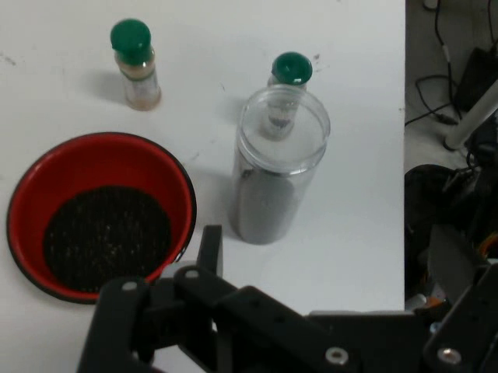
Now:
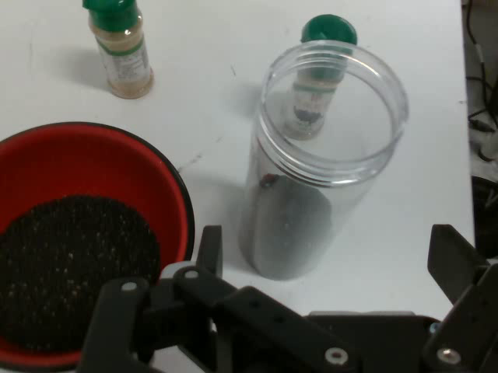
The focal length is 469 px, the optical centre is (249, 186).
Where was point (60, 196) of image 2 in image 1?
[95, 186]
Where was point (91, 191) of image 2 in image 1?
[118, 182]
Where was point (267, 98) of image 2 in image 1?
[244, 121]
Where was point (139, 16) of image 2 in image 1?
[152, 52]
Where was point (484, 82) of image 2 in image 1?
[450, 79]
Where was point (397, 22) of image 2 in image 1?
[352, 46]
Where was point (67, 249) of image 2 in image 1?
[104, 223]
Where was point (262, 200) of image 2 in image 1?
[243, 186]
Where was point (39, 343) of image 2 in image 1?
[90, 288]
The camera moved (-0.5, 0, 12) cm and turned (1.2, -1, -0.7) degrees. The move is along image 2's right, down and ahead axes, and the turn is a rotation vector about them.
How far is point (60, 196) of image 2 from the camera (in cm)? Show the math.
Same point in image 1: (95, 186)
Lens distortion: small
Corrected for the turn = (95, 186) rotated by (-1.2, 1, 0.7) degrees = (104, 194)
Disparity in x = 104 - 60 = 44 px
Pixels from centre = 104 - 249 = -145 px
Depth = (focal length * move right - pixels from centre * move ahead) / disparity = (469 * (-0.5) - (-145) * 12) / 44 = (-234.5 - (-1740)) / 44 = 1505.5 / 44 = 34.2 cm
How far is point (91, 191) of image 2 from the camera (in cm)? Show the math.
Same point in image 1: (118, 182)
Lens distortion: small
Corrected for the turn = (118, 182) rotated by (-1.2, 1, 0.7) degrees = (127, 190)
Disparity in x = 127 - 91 = 36 px
Pixels from centre = 127 - 249 = -122 px
Depth = (focal length * move right - pixels from centre * move ahead) / disparity = (469 * (-0.5) - (-122) * 12) / 36 = (-234.5 - (-1464)) / 36 = 1229.5 / 36 = 34.2 cm
